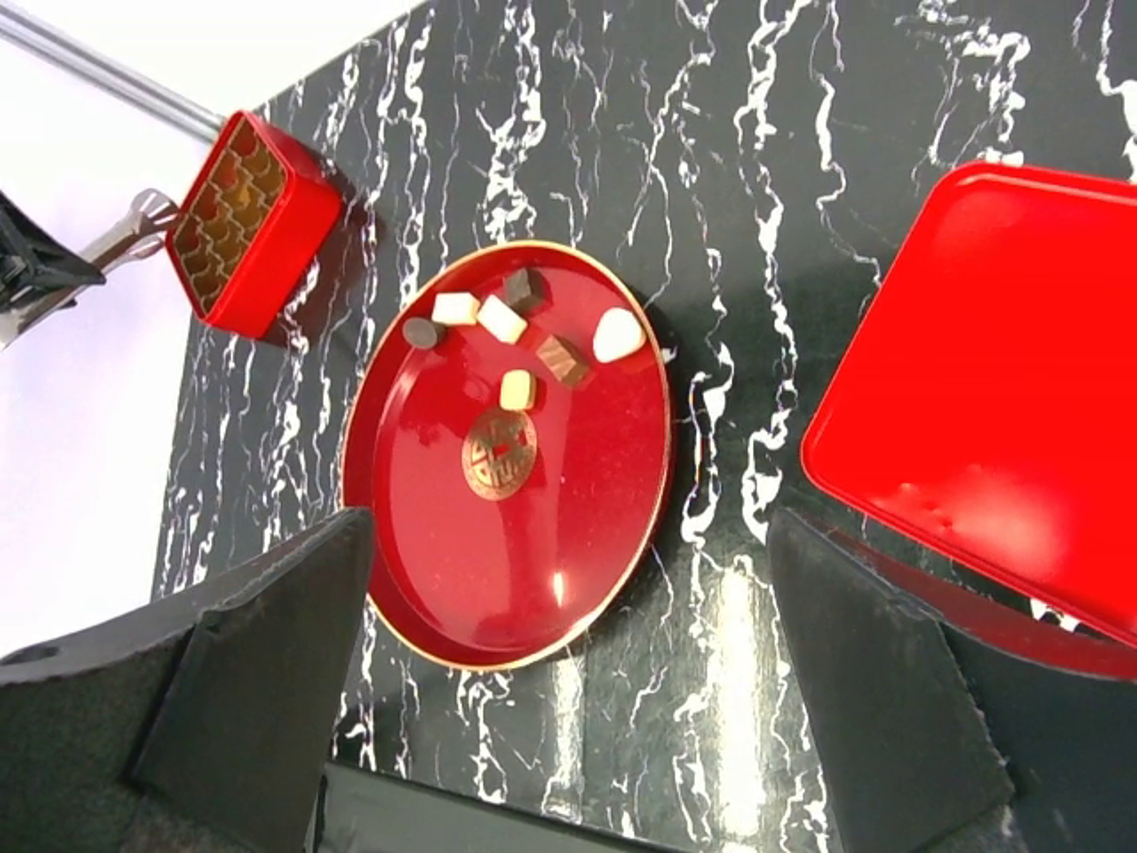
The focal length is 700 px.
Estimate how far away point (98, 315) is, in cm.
79.5
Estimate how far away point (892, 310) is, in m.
0.366
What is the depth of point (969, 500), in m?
0.333
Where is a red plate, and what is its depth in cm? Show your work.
Pixel: (516, 519)
Opposite edges: (507, 244), (507, 667)
Span in the image = 667 - 244 = 423 px
Real span ≈ 29.8 cm
Depth = focal length × real span / span in the image = 700 × 29.8 / 423 = 49.3 cm
